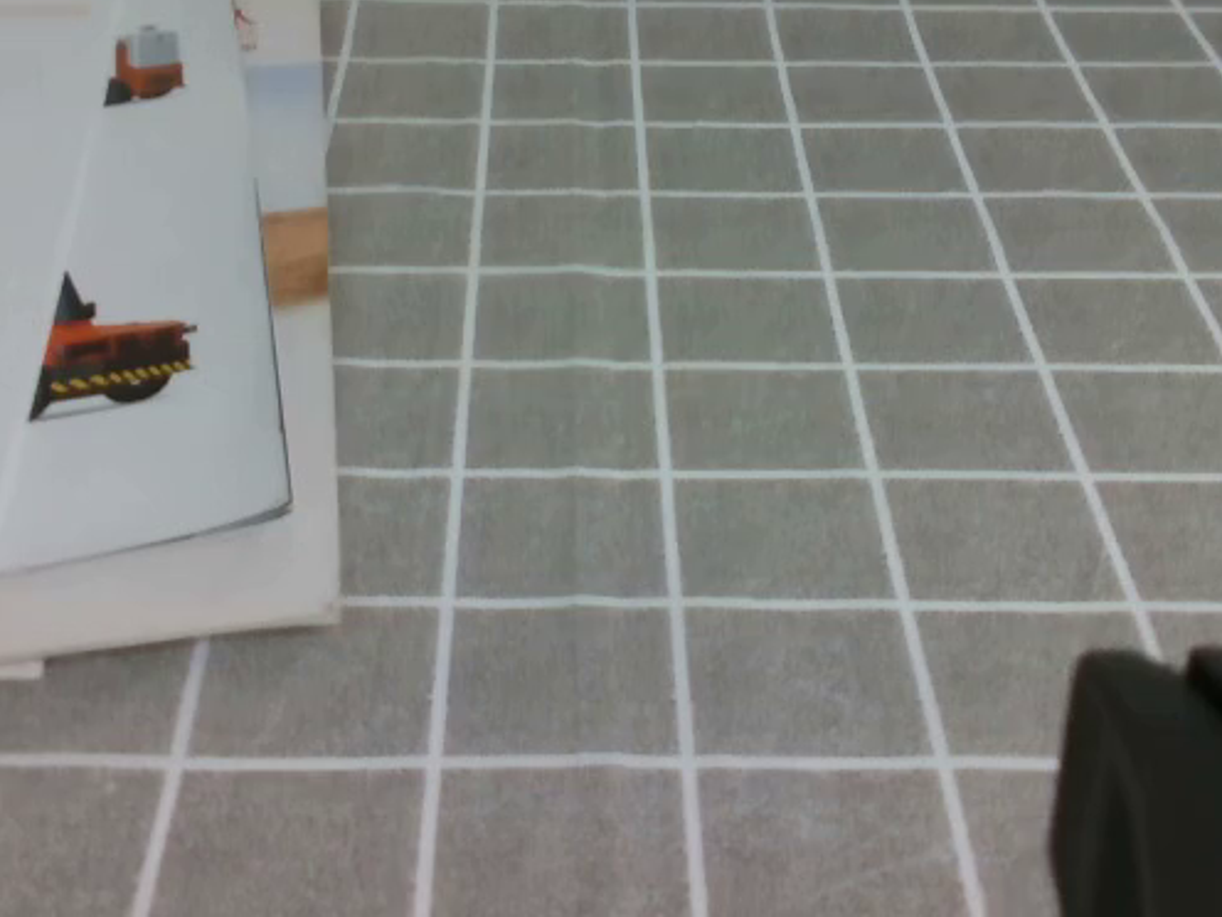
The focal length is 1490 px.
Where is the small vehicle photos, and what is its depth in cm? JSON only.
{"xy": [119, 353], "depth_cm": 37.0}
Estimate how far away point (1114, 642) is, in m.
0.32
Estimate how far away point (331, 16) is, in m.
0.52
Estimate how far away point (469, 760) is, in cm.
29.1
